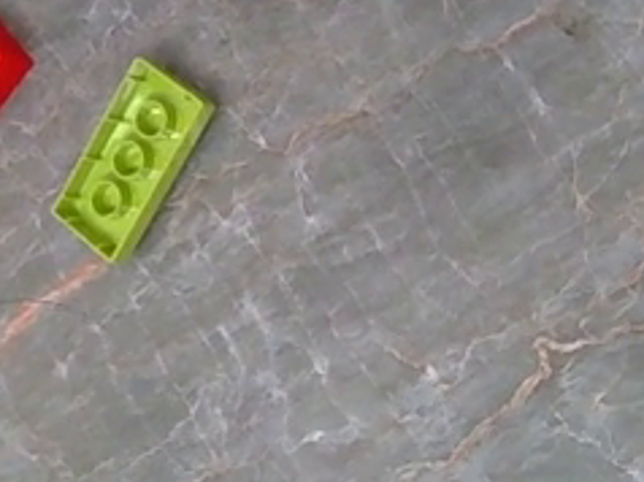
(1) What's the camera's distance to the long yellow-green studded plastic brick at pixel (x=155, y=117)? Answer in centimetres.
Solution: Close to 36cm.
